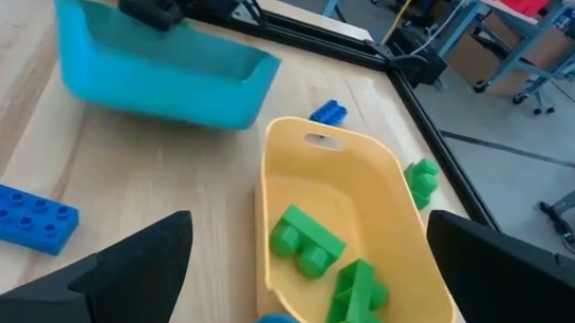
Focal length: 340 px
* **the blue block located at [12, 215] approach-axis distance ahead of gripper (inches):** 4.3
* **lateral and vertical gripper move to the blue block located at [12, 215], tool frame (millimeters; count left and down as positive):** +195, +59
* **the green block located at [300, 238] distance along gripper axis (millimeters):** 164
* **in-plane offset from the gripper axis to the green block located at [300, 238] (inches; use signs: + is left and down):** -0.4, +4.4
